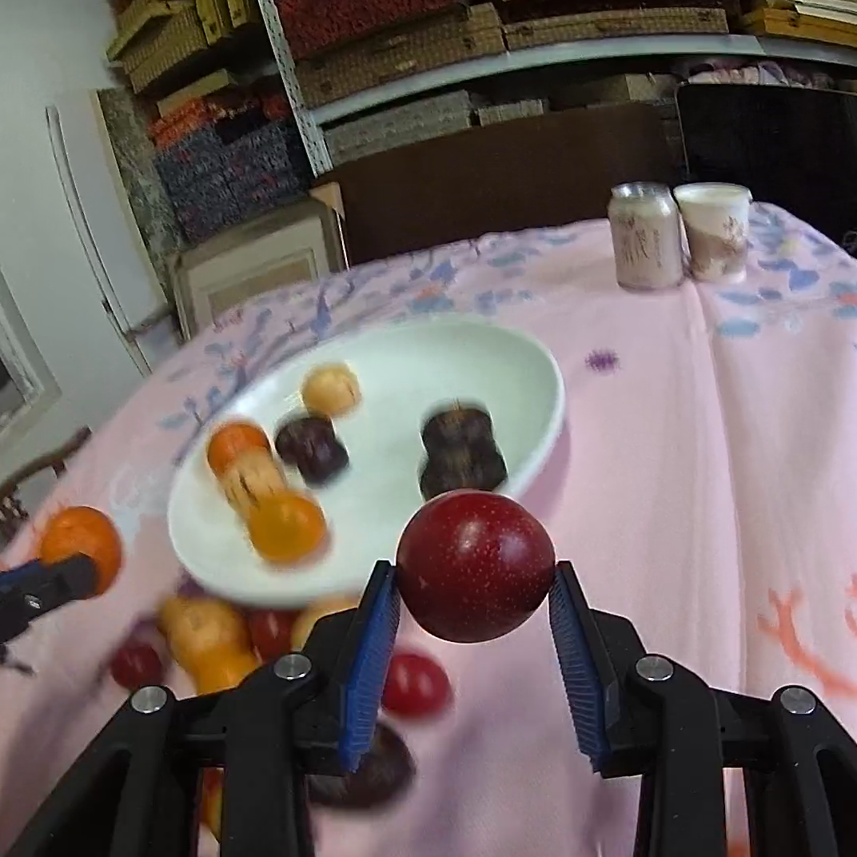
Were the two exactly the same model, which would appear tinier in this gripper's view, the dark red plum or the paper cup?
[A] the paper cup [B] the dark red plum
-> A
Held up as a printed transparency and seen from its reverse side, which side of the orange near (81, 545) would the dark red plum be on, left or right?
[A] left [B] right
-> A
If you trim the photo inward from its left edge, which gets cut off first, the orange near (81, 545) or the dark red plum?
[A] the dark red plum [B] the orange
-> B
Suppose the gripper picks items starting from the bottom of the frame and working up. Which of the paper cup or the dark red plum does it pick second?
[A] the paper cup [B] the dark red plum
-> A
Pulled directly away from the camera, would the dark red plum lead the way ahead of the orange near (81, 545)?
[A] no [B] yes
-> A
If this were one lens of a stereo pair, which would show the smaller disparity between left and right images: the orange near (81, 545) or the paper cup?
[A] the orange [B] the paper cup
-> B
